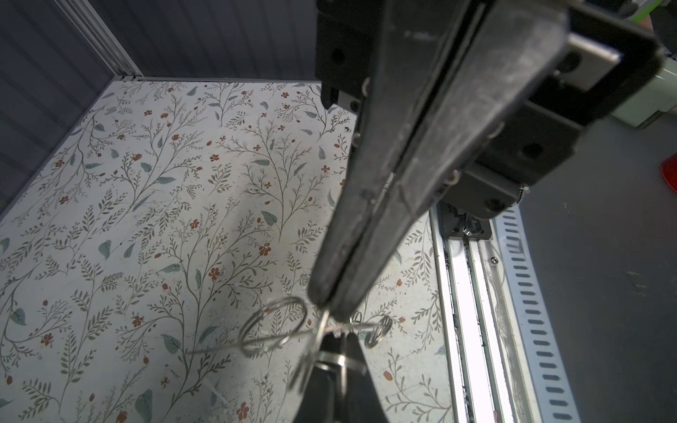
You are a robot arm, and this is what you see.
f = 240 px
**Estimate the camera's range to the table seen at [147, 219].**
38.8 centimeters

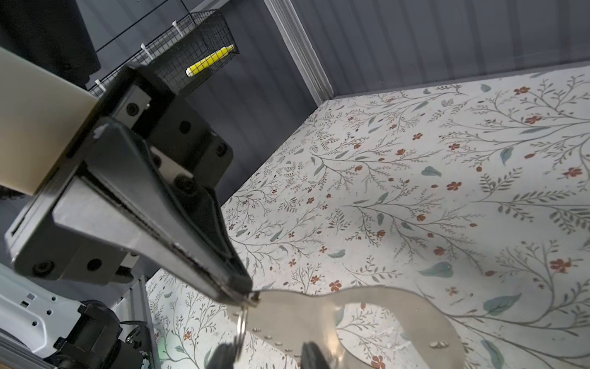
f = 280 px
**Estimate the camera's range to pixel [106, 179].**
10.3 centimeters

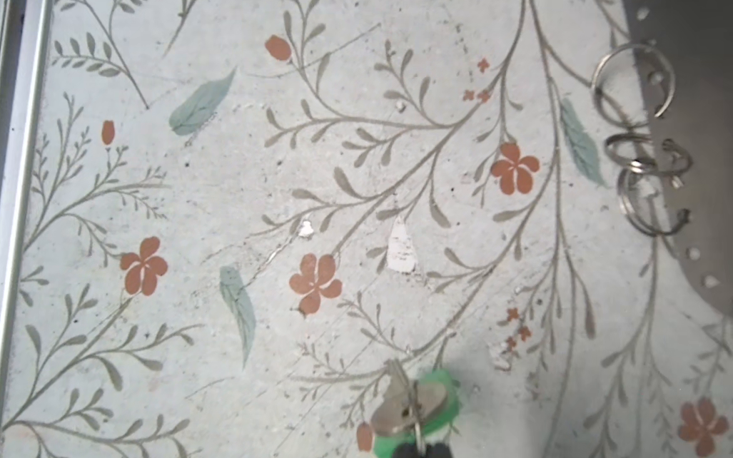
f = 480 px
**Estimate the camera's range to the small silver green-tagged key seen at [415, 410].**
14.1 centimeters

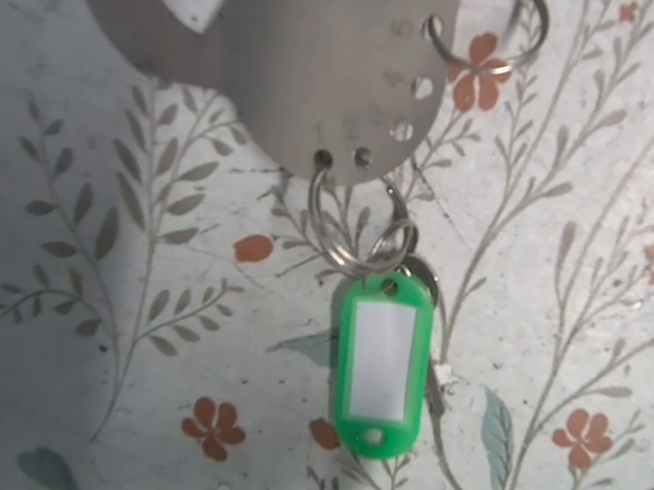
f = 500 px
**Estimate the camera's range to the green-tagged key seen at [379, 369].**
12.2 centimeters

